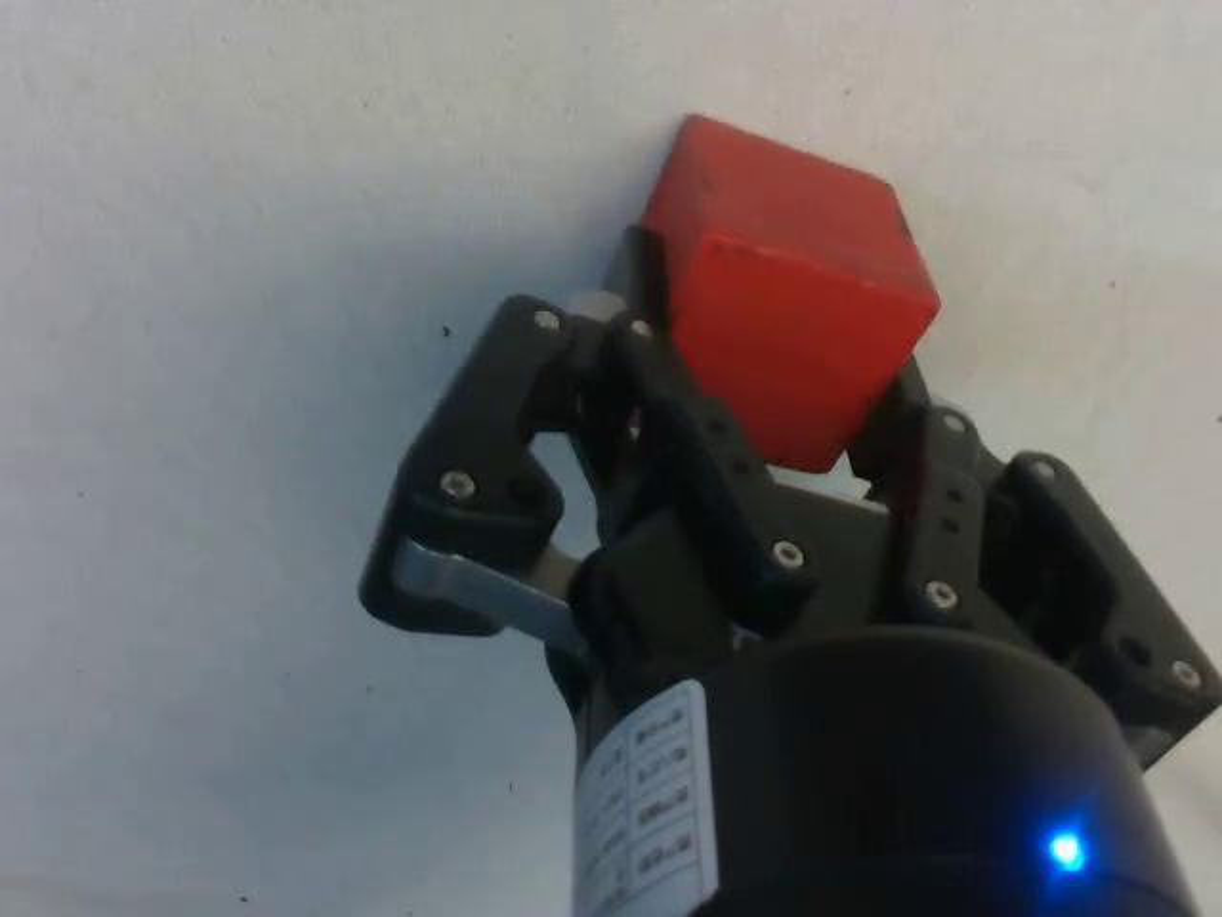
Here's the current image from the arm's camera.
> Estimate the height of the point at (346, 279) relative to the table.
0.000m
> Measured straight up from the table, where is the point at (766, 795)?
0.173m
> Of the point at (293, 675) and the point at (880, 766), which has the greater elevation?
the point at (880, 766)
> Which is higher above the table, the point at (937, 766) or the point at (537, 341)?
the point at (937, 766)
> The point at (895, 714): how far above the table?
0.165m
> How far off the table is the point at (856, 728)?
0.167m
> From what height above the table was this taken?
0.234m
